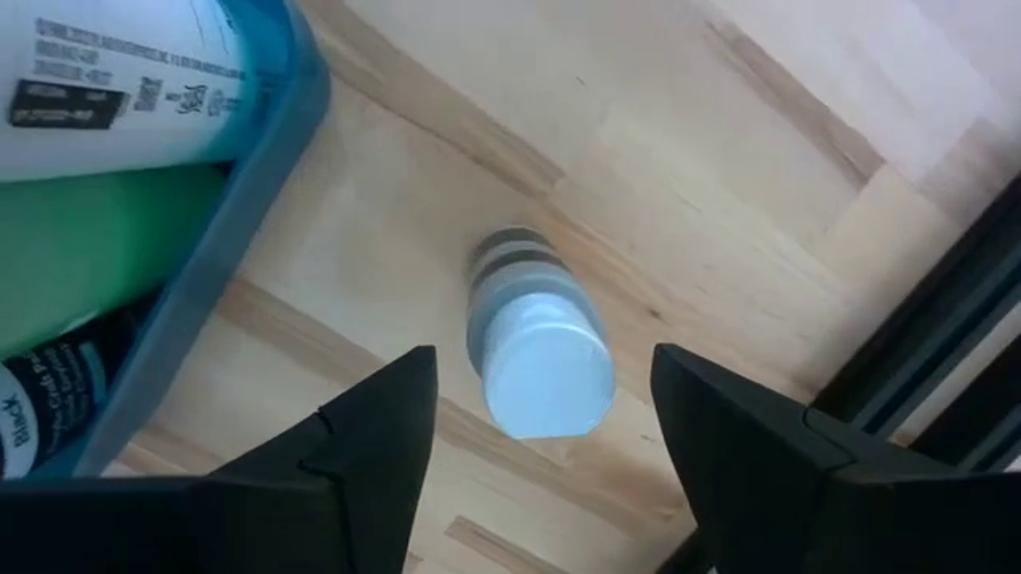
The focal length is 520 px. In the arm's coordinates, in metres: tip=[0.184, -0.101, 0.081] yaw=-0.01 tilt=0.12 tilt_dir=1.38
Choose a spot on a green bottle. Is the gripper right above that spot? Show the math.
Green bottle: pixel (101, 231)
Spot straight below the gripper: (558, 370)
Gap right in the image ~ -0.101 m
Gap up in the image ~ 0.027 m
Image right, in the arm's axes = (cos(yaw), sin(yaw)) = (cos(-0.01), sin(-0.01)) = (1.000, -0.010)
Image up, in the arm's axes = (-sin(yaw), cos(yaw)) = (0.010, 1.000)
Move = gap right * image right + gap up * image up = -0.101 * (1.000, -0.010) + 0.027 * (0.010, 1.000) = (-0.101, 0.028) m
Target = tip + move = (0.184, -0.101) + (-0.101, 0.028) = (0.083, -0.073) m
Length of the move = sqrt((-0.101)**2 + 0.028**2) = 0.105 m
Lined up (within 0.02 m)? 0.105 >= 0.02, so no
